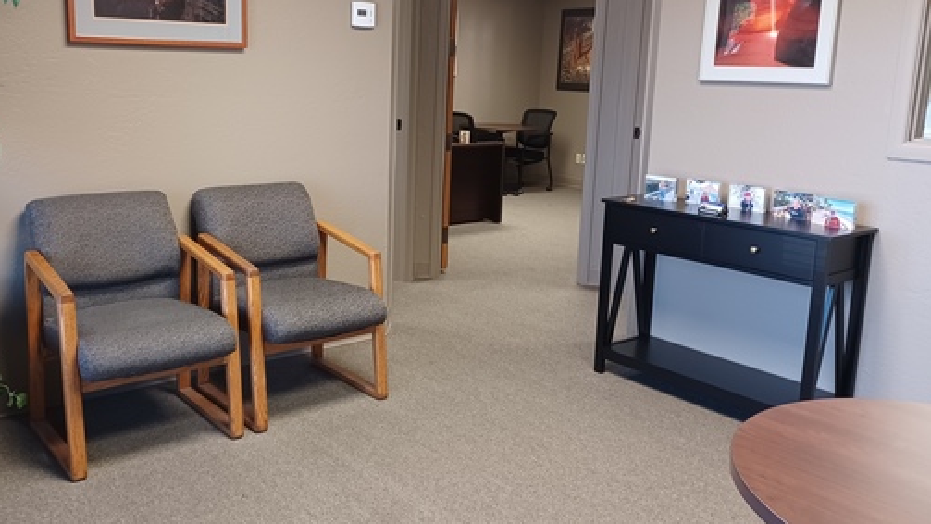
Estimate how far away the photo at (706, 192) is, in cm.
359.8
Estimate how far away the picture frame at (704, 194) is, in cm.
359.8
